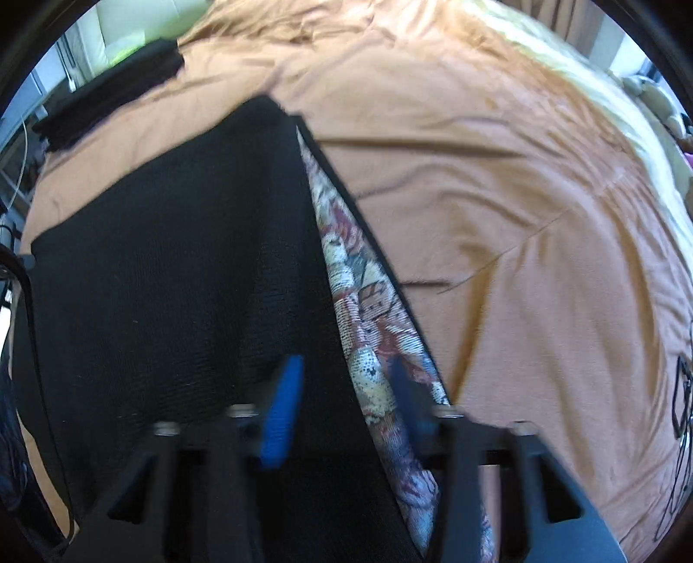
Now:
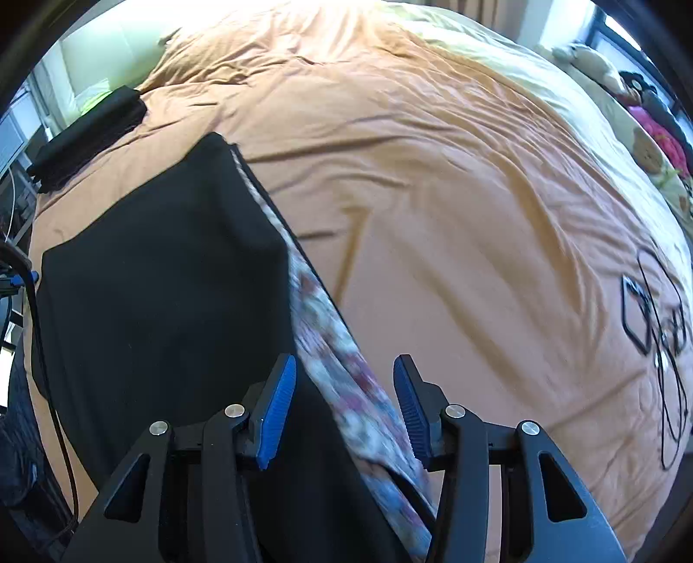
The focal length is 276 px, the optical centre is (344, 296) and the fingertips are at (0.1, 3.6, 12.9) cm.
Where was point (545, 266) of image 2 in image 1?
[640, 353]
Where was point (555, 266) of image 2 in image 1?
[646, 353]
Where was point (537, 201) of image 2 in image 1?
[641, 269]
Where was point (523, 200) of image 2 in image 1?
[630, 265]
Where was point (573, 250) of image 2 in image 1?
[659, 334]
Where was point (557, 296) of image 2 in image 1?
[642, 387]
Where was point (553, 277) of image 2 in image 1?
[643, 366]
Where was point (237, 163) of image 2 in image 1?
[301, 142]
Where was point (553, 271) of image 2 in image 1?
[644, 359]
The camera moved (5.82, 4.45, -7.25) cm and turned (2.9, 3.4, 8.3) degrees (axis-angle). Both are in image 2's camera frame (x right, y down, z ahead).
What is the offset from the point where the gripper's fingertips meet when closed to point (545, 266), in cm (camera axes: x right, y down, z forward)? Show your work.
In image 1: (640, 353)
Lens distortion: too large to triangulate
Estimated depth ≈ 19.4 cm
Right of the camera ≈ 17.8 cm
Down from the camera ≈ -2.6 cm
Offset = (right, down, depth) − fingertips = (17.8, -2.6, 19.4) − (0.1, 3.6, 12.9) = (17.7, -6.2, 6.5) cm
If I closed now, would that point be between the fingertips? no
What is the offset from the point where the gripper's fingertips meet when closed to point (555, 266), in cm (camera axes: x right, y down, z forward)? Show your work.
In image 1: (646, 353)
Lens distortion: too large to triangulate
Estimated depth ≈ 19.3 cm
Right of the camera ≈ 19.0 cm
Down from the camera ≈ -2.7 cm
Offset = (right, down, depth) − fingertips = (19.0, -2.7, 19.3) − (0.1, 3.6, 12.9) = (18.9, -6.3, 6.4) cm
If I closed now, would that point be between the fingertips? no
